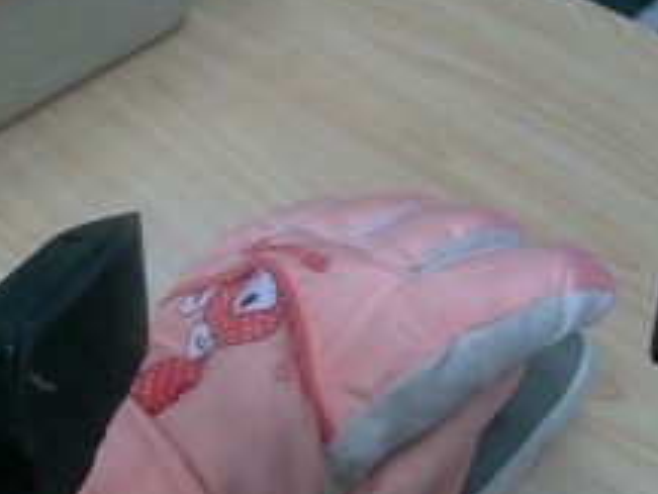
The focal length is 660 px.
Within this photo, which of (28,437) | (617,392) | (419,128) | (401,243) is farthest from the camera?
(419,128)

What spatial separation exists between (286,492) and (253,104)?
0.227 metres

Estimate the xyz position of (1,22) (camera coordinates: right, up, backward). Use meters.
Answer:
(-0.130, 0.089, -0.259)

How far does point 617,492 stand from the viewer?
0.747ft

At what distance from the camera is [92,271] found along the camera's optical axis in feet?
0.258

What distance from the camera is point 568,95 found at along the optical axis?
0.355 meters

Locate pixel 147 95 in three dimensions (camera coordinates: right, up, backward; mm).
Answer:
(-89, 74, -320)

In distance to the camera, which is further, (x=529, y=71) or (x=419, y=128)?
(x=529, y=71)

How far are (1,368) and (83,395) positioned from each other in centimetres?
1.6

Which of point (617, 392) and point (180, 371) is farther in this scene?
point (617, 392)

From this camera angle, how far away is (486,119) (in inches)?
13.22

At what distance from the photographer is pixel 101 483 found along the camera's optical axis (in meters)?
0.116

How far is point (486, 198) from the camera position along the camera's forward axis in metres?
0.303

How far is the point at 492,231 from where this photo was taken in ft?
0.610

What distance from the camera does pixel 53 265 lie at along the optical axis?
79 millimetres

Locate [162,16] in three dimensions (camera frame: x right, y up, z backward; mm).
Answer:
(-85, 118, -333)

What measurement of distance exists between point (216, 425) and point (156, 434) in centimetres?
1.3

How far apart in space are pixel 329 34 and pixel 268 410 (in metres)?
0.274

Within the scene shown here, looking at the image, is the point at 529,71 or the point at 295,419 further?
the point at 529,71

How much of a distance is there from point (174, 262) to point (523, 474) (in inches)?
5.97

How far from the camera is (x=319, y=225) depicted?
0.634ft

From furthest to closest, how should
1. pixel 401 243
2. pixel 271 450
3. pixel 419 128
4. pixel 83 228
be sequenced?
1. pixel 419 128
2. pixel 401 243
3. pixel 271 450
4. pixel 83 228

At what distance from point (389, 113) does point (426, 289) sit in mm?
186
